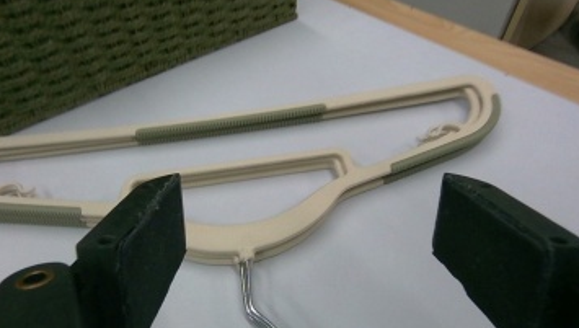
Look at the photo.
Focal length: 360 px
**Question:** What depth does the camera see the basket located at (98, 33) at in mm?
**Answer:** From the lens, the basket located at (98, 33) is about 291 mm away.

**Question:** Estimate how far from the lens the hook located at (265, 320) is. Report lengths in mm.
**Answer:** The hook located at (265, 320) is at a depth of 182 mm.

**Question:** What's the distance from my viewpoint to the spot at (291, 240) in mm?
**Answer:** The z-distance from the camera to the spot at (291, 240) is 214 mm.

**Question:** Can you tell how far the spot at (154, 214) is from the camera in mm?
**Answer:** From the lens, the spot at (154, 214) is about 81 mm away.

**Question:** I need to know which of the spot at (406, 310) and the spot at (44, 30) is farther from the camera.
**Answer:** Out of the spot at (406, 310) and the spot at (44, 30), the one further from the camera is the spot at (44, 30).

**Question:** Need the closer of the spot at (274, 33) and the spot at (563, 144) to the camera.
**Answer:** Comparing the spot at (274, 33) with the spot at (563, 144), the nearer to the camera is the spot at (563, 144).

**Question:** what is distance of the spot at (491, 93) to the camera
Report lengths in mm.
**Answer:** From the lens, the spot at (491, 93) is about 287 mm away.

